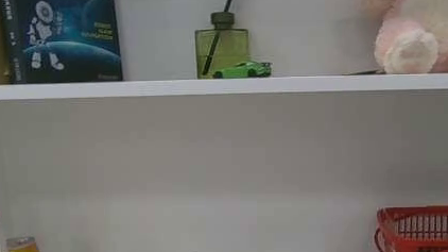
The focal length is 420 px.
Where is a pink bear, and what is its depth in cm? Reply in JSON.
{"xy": [445, 21], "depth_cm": 58.3}
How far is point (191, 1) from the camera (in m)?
0.727
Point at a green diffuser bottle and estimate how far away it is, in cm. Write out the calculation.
Pixel: (223, 47)
Edges: (195, 46), (248, 42)
Size in the image = √((248 − 195)² + (46 − 42)²) = 53 px
Real size ≈ 9.0 cm
Distance = focal length × real size / size in the image = 420 × 9.0 / 53 = 71.3 cm
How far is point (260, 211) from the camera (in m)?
0.789
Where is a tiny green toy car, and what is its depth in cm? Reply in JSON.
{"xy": [246, 69], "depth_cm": 53.4}
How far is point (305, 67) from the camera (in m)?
0.740
